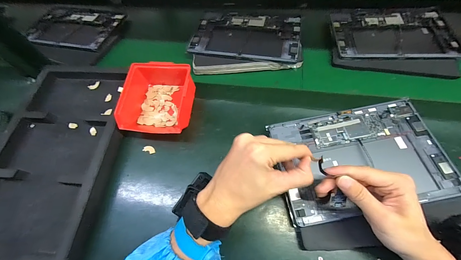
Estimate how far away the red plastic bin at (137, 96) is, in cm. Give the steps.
Edges: (118, 98), (194, 98)
True size ≈ 14.8 cm
Size in the image = 194 - 118 = 76 px
Focal length ≈ 200 px
Depth = focal length * true size / size in the image = 200 * 14.8 / 76 = 38.9 cm
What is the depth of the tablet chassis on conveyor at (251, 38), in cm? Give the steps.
Edges: (191, 38), (301, 44)
True size ≈ 26.9 cm
Size in the image = sqrt((301 - 191)^2 + (44 - 38)^2) = 110 px
Depth = focal length * true size / size in the image = 200 * 26.9 / 110 = 48.9 cm
